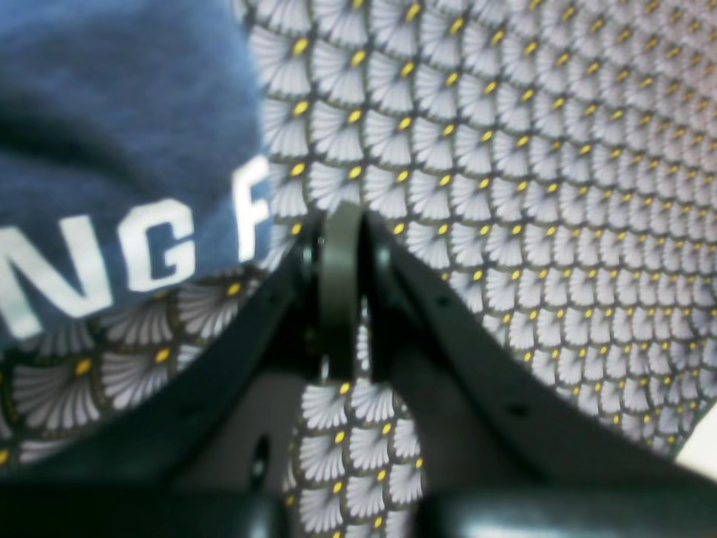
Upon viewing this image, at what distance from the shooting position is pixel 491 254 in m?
0.24

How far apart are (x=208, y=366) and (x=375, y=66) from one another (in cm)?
17.1

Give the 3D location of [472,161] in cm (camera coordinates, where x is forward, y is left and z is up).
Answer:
(22.6, -6.3, 5.9)

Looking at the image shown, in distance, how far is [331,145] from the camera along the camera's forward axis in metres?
0.19

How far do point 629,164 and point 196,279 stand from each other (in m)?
0.29

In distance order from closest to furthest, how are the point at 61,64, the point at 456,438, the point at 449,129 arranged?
the point at 456,438 < the point at 61,64 < the point at 449,129

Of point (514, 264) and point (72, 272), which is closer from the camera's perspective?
point (72, 272)

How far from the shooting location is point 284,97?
0.578 ft

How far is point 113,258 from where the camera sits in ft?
0.47

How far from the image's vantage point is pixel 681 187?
32.1 cm

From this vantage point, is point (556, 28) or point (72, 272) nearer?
point (72, 272)

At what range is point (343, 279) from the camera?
97 millimetres

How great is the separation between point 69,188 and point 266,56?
0.09 metres

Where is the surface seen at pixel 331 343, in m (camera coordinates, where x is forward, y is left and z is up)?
(0.100, 0.007, -0.018)

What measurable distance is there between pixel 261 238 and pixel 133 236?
4.7 cm

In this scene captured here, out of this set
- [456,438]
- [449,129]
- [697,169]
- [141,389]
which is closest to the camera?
[456,438]

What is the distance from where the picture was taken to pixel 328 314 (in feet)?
0.32

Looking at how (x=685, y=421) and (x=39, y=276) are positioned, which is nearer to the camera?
(x=39, y=276)

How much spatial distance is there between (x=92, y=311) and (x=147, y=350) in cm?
2.7

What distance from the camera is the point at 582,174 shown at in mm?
268

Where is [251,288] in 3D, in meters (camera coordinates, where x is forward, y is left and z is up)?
(0.179, 0.047, -0.008)

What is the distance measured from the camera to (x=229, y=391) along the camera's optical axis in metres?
0.06

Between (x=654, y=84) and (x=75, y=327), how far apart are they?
1.235ft
